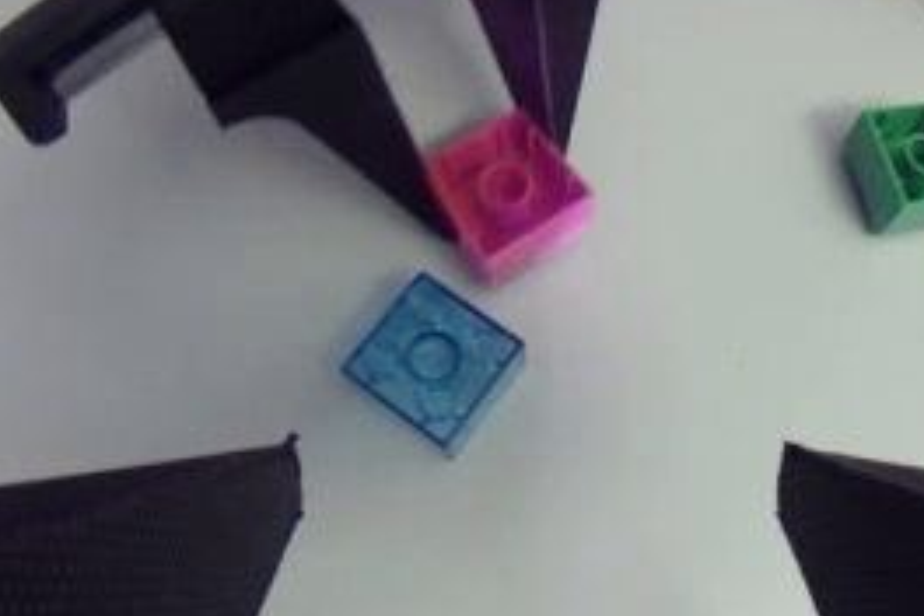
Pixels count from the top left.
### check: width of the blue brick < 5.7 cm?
yes

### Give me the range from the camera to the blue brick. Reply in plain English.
Close to 18.3 cm.

